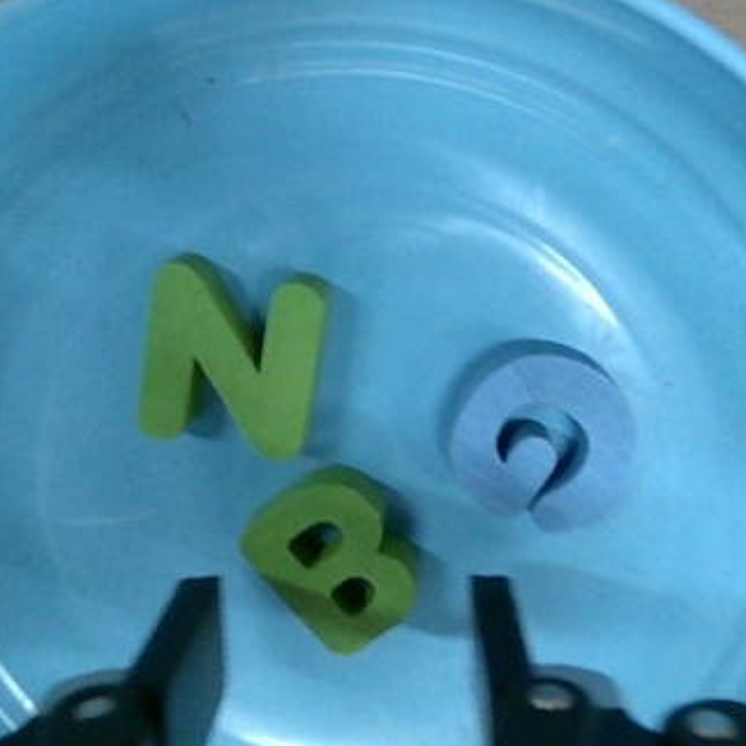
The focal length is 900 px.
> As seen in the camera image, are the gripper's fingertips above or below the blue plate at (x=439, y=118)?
In the camera image, the gripper's fingertips are below the blue plate at (x=439, y=118).
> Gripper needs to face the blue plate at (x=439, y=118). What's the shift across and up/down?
To point right at the blue plate, I need to shift 1.7 centimeters to the right and 9.0 centimeters up.
